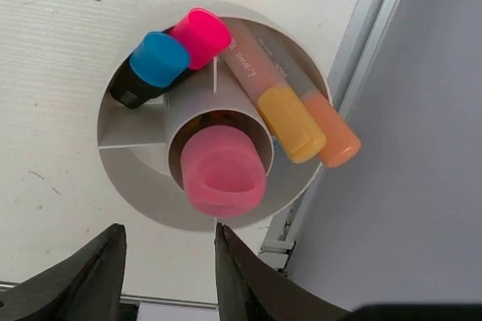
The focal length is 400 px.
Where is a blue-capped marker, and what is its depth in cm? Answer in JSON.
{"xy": [160, 57], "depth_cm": 20.0}
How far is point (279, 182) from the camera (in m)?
0.30
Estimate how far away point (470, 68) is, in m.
0.27
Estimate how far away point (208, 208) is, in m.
0.20
